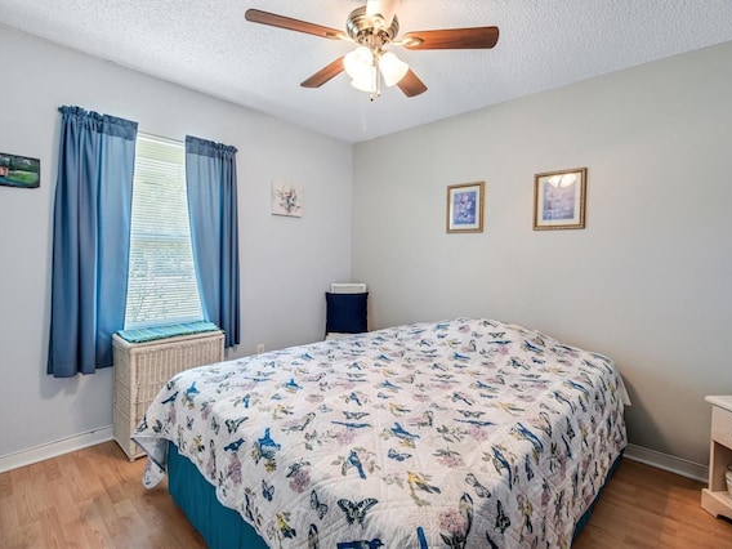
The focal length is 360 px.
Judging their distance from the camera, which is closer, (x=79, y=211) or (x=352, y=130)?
(x=79, y=211)

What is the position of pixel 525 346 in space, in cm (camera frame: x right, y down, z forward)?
(104, 47, 233)

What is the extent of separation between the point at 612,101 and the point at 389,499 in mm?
2743

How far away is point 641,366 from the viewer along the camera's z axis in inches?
90.8

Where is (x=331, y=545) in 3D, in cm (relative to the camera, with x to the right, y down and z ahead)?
(-9, 73, 96)

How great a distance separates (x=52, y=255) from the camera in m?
2.20

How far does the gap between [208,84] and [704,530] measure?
12.9 feet

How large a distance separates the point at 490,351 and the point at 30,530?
2.57 m

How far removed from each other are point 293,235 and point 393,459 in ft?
8.76

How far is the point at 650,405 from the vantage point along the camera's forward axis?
7.49ft

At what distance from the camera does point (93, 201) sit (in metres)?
2.27

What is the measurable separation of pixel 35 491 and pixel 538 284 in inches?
132

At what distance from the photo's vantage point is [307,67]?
2.36 m

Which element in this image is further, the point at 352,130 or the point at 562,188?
the point at 352,130

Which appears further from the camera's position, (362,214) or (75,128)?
(362,214)

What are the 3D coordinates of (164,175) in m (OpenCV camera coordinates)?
(-1.51, -0.74, 2.69)

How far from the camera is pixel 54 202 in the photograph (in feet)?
7.19

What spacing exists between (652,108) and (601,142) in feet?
1.01

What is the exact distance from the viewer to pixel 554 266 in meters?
2.62

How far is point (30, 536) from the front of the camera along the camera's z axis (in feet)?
5.32

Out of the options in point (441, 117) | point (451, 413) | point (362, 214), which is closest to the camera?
point (451, 413)

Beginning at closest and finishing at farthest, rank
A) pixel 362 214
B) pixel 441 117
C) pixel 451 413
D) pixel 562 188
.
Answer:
pixel 451 413 < pixel 562 188 < pixel 441 117 < pixel 362 214

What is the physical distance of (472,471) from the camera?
3.56 ft
